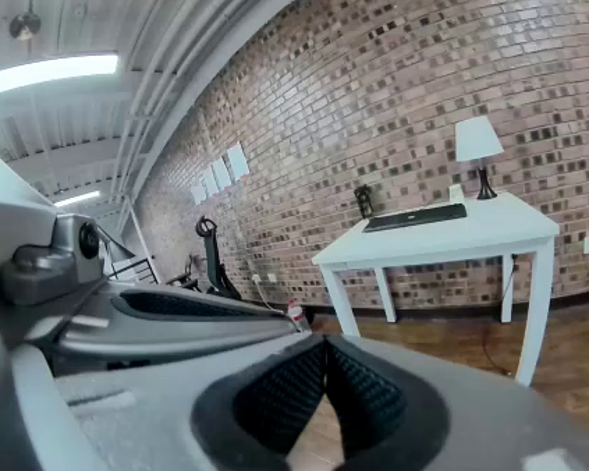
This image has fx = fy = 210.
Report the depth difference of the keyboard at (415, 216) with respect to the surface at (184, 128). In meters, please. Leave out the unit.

-1.49

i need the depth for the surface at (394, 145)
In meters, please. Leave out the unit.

1.01

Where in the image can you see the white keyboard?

Can't see any white keyboard

